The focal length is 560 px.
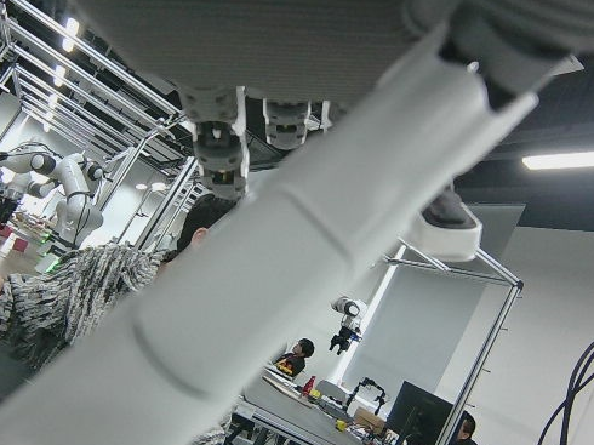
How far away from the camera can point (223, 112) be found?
0.148 meters

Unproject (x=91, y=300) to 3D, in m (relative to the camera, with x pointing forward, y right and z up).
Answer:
(1.084, -0.400, -0.151)

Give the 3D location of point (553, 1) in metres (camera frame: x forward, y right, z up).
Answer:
(0.068, 0.031, 0.026)

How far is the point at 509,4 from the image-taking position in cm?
6.9

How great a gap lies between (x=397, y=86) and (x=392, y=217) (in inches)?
0.72

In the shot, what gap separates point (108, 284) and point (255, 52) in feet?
3.623

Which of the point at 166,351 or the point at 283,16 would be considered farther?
the point at 283,16

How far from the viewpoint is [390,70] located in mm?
80

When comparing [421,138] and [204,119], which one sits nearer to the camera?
[421,138]

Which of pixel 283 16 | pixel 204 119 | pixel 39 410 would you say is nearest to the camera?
pixel 39 410

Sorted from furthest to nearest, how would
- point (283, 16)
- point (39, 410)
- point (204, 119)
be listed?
point (204, 119)
point (283, 16)
point (39, 410)

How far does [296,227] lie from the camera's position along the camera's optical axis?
0.223ft

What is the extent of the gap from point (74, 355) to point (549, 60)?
72 mm

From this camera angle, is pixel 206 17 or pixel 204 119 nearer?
pixel 206 17

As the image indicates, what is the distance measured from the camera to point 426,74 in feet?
0.250

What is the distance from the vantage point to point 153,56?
0.323 ft

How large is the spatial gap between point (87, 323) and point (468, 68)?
3.564 feet

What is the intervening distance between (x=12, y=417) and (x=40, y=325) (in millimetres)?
1071

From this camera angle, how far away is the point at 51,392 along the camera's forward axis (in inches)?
2.42

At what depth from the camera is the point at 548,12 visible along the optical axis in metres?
0.069

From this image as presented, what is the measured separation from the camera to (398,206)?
72 millimetres

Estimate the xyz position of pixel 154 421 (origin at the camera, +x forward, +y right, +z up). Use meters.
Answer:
(0.061, -0.016, -0.022)

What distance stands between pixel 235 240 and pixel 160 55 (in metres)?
0.047
